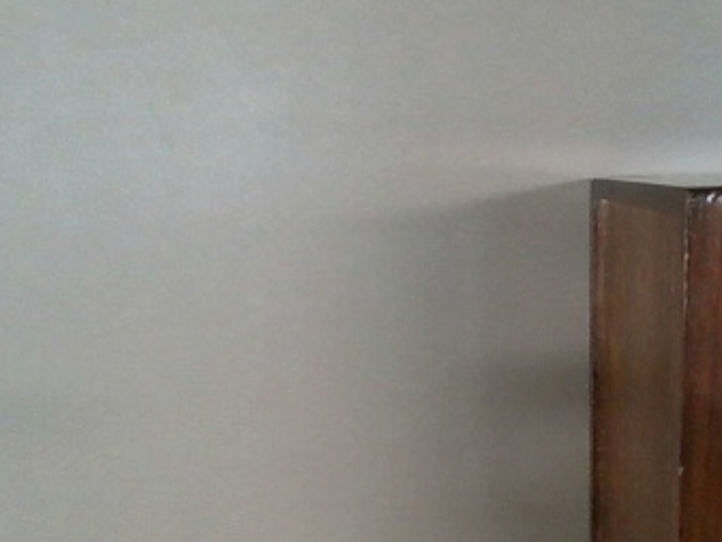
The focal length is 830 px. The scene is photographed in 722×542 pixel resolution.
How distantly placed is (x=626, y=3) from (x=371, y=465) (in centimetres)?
33.8

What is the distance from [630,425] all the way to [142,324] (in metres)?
0.322

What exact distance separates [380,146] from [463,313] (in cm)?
11.9

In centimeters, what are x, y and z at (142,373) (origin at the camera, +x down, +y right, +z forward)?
(7.0, -14.5, 56.7)

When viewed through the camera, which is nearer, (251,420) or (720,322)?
(720,322)

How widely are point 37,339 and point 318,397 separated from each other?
7.53 inches

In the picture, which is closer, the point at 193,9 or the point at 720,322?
the point at 720,322

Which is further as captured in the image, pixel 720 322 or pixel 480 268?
pixel 480 268

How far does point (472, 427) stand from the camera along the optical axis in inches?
21.57

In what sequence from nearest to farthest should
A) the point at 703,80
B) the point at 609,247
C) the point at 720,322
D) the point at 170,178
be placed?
the point at 720,322
the point at 609,247
the point at 703,80
the point at 170,178

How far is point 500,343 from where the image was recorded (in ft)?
1.770

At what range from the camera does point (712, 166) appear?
51.3 centimetres

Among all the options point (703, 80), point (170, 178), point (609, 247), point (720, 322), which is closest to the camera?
point (720, 322)

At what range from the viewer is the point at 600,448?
0.505 m

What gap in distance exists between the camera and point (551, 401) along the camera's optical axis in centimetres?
54.0

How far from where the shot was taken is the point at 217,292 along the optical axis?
21.87 inches

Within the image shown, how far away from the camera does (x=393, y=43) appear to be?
1.725ft

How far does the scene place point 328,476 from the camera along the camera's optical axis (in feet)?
1.845

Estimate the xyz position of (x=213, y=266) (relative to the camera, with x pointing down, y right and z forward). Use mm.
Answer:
(-2, -95, 554)

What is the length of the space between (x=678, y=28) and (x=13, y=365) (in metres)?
0.482

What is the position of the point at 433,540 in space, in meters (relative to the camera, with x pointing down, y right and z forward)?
(0.187, 0.050, 0.560)

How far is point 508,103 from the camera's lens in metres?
0.522

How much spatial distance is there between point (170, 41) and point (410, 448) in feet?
0.992
